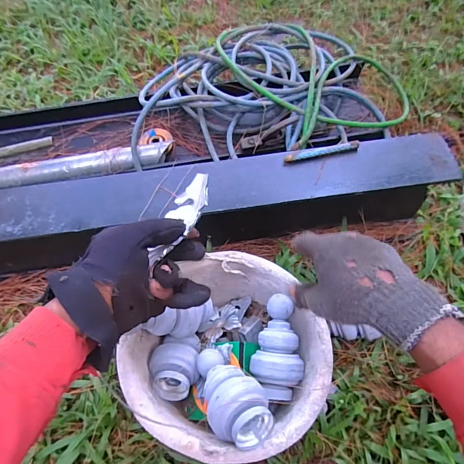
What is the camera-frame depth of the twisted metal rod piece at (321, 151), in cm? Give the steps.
Opposite edges: (284, 158), (360, 144)
True size across the view ≈ 12.7 cm
Apparent size = √((360 - 284)² + (158 - 144)²) = 77 px
Focal length ≈ 350 px
Depth = focal length · true size / apparent size = 350 · 12.7 / 77 = 57.7 cm
